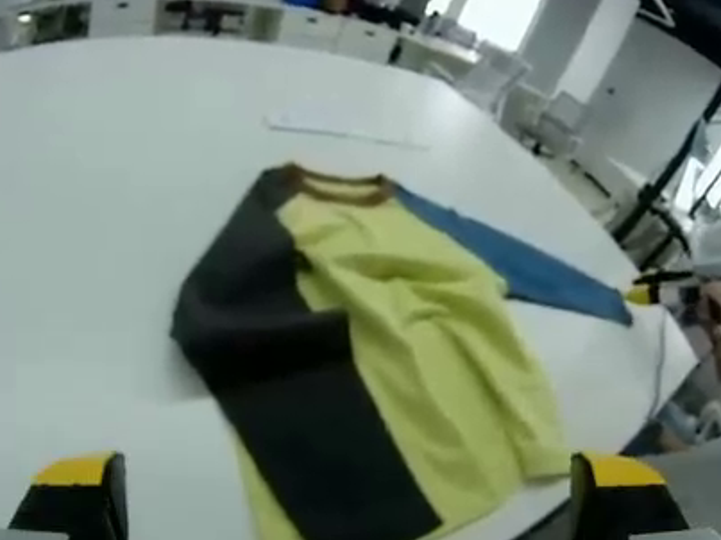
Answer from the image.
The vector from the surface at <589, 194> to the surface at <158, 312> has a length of 466.3 cm.
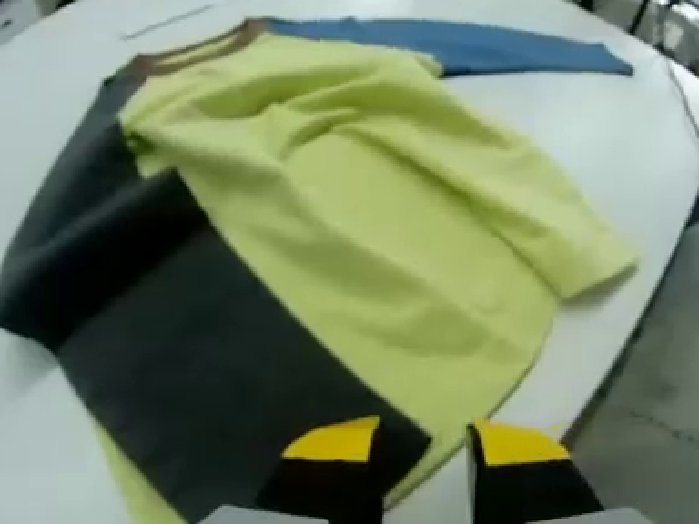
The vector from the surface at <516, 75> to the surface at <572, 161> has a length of 12.4 cm.
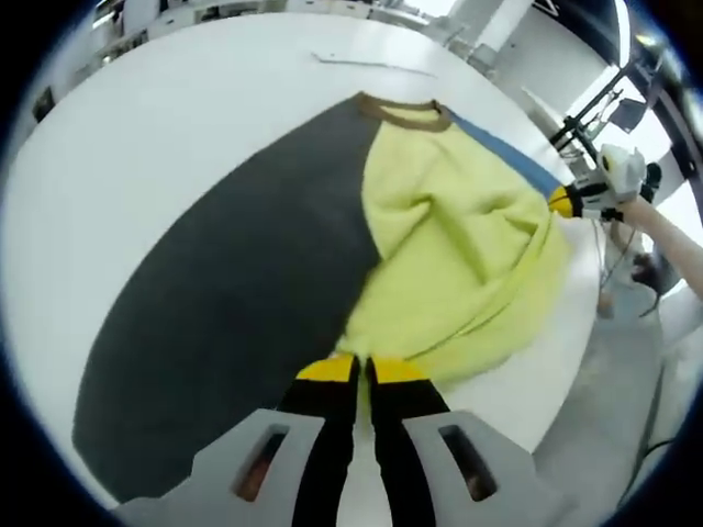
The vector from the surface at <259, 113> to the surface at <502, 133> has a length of 41.6 cm.
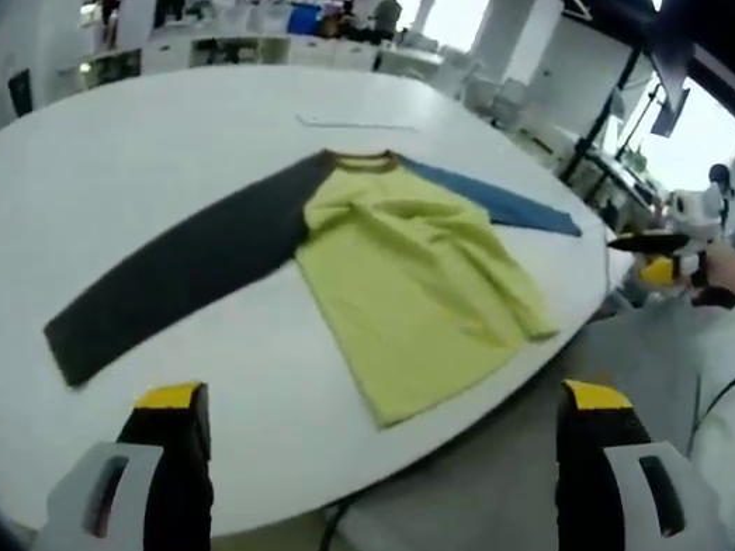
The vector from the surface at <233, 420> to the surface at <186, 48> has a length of 238.3 cm.
